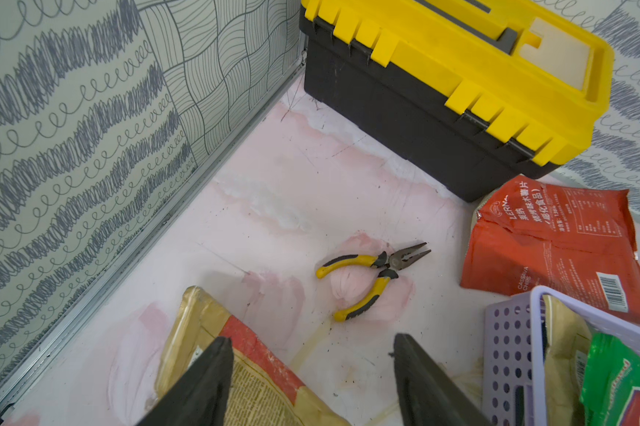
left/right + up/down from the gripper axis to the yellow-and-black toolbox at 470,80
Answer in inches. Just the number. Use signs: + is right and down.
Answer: [6.6, -3.3]
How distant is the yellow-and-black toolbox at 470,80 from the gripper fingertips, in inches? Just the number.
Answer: 11.6
